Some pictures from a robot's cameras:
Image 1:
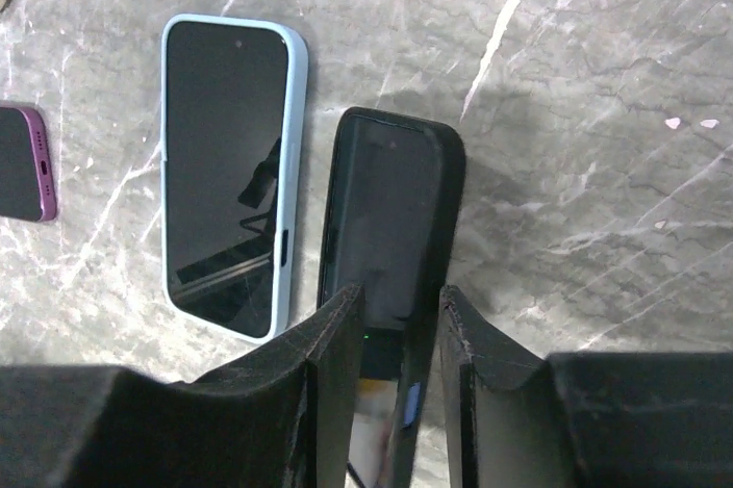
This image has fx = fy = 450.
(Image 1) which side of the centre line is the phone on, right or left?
left
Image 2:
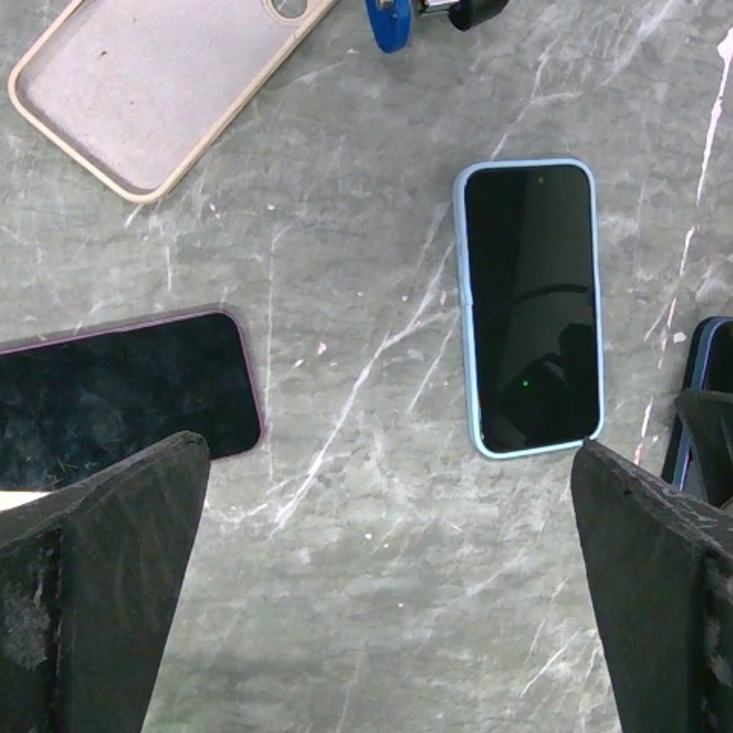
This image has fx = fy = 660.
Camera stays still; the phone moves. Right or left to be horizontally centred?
left
